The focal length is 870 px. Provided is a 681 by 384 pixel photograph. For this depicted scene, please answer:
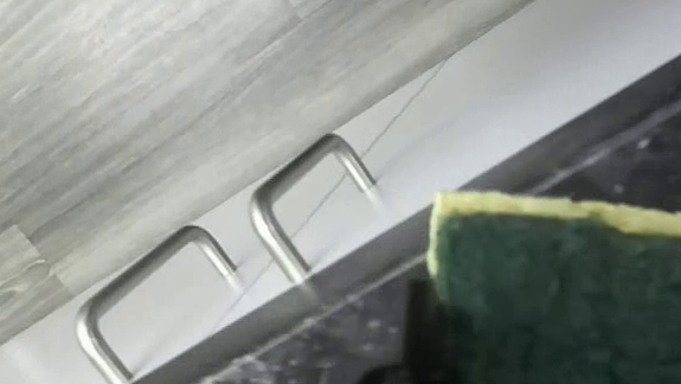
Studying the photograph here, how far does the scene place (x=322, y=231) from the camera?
34.9 cm

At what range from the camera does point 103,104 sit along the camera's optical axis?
47.75 inches

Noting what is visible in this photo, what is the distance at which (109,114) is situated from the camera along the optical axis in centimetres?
121.5

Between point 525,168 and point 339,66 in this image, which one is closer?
point 525,168

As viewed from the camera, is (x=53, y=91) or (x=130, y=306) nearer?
(x=130, y=306)

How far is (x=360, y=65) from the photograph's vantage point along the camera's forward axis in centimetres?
110.8

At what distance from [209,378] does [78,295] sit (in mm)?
1109

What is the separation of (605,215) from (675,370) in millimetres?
31

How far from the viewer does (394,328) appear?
0.176m

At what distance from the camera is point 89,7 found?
1.176 m

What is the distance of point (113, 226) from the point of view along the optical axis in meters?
1.265

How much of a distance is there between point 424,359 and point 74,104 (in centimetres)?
116.2

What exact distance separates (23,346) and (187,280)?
954 millimetres

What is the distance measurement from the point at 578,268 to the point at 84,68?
1.135 metres

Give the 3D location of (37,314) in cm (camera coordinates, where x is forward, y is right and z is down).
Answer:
(134.4, -43.9, 18.2)

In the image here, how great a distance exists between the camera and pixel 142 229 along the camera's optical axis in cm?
125.4

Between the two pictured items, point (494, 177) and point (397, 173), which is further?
point (397, 173)

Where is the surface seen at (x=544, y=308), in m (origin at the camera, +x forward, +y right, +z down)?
(0.149, 0.036, 0.020)

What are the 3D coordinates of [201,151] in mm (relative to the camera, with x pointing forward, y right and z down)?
(1197, -181, -54)

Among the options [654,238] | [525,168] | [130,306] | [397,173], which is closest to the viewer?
[654,238]

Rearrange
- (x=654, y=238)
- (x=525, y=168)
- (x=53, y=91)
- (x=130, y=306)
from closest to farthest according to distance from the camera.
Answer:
(x=654, y=238)
(x=525, y=168)
(x=130, y=306)
(x=53, y=91)

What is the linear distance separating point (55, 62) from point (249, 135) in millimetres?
273

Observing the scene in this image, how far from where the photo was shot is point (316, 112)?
114.0 centimetres
